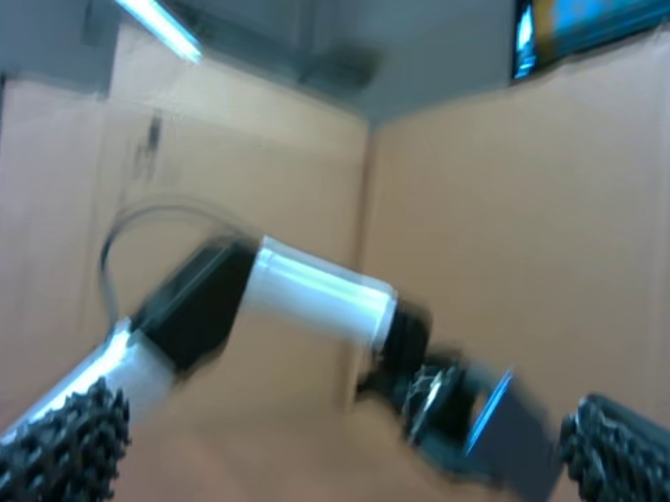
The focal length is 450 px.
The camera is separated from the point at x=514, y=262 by 795 mm.
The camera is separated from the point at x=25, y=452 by 70 mm.
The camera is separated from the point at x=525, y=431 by 406 mm.
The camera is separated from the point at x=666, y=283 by 590 mm.
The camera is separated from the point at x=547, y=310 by 730 mm.
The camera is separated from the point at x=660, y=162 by 614 mm.
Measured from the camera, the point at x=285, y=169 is 1093 mm away.
